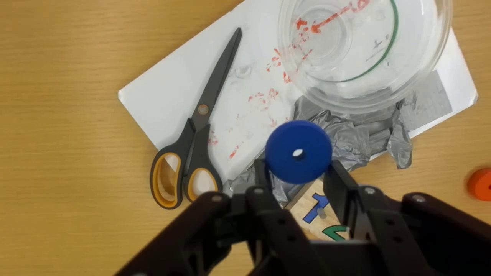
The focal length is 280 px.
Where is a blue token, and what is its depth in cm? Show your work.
Position in the image: (299, 147)
Endpoints: (265, 152), (332, 152)
Apparent span = 332 - 265 = 67 px
Real span ~ 3.7 cm
Distance = focal length * real span / apparent span = 280 * 3.7 / 67 = 15.5 cm
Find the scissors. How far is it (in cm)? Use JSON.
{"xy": [169, 177], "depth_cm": 30.9}
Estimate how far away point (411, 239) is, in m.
0.09
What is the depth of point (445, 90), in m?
0.27
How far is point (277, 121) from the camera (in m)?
0.28
